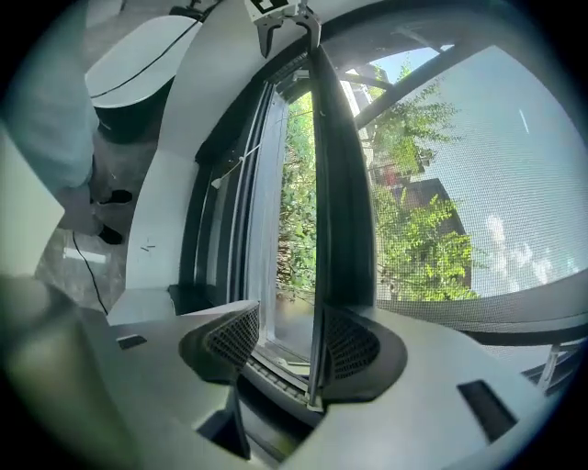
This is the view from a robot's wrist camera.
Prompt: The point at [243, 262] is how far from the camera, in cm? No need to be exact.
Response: 20cm or so.

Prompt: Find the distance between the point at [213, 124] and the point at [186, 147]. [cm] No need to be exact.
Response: My estimate is 27cm.

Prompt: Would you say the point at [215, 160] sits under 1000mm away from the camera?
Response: Yep

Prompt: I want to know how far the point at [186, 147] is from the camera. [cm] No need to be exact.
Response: Its depth is about 58cm.

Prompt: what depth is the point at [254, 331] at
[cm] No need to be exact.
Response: About 9cm from the camera.

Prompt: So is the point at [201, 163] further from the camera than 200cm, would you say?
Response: Nope

